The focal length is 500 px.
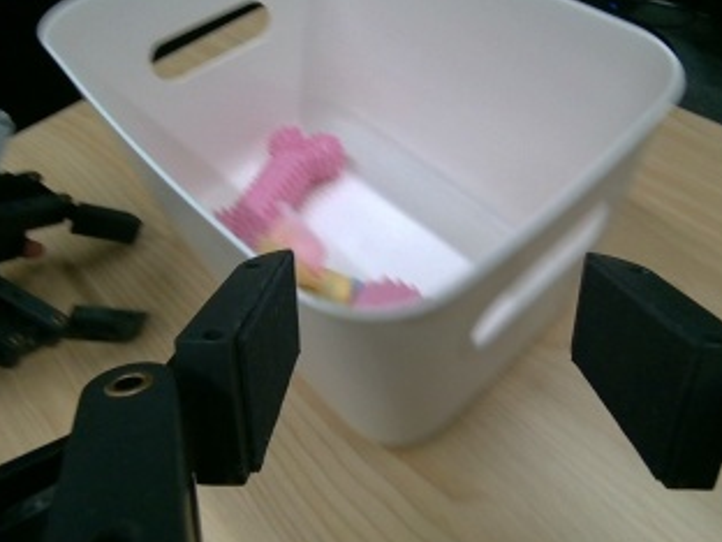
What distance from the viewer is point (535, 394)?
26.4 centimetres

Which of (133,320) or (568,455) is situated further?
(133,320)

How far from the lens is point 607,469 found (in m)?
0.24

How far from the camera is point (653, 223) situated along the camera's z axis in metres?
0.32

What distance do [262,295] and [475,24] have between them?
0.772 feet

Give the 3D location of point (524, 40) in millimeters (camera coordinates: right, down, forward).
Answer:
(81, -114, 244)

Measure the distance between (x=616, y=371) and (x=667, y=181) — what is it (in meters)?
0.32

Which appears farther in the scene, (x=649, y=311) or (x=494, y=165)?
(x=494, y=165)

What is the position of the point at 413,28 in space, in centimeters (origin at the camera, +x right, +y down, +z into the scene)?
(3.1, -14.5, 29.9)

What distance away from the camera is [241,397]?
0.07m

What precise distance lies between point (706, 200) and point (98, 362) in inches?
16.06

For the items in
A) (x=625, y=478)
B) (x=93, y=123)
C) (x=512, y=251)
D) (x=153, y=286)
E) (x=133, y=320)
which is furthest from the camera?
(x=93, y=123)

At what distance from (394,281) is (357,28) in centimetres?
17.3

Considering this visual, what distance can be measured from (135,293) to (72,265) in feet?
0.19

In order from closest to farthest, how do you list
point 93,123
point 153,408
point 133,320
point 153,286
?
1. point 153,408
2. point 133,320
3. point 153,286
4. point 93,123

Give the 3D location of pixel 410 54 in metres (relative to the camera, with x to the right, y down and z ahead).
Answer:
(0.031, -0.135, 0.313)

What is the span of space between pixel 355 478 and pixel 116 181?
295 millimetres

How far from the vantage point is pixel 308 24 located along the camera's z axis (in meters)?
0.35

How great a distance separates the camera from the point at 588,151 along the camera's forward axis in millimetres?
245

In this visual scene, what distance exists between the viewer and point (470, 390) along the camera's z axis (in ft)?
0.77

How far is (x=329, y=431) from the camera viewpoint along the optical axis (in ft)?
0.88

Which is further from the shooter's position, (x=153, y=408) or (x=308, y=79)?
(x=308, y=79)

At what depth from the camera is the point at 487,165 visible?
314mm
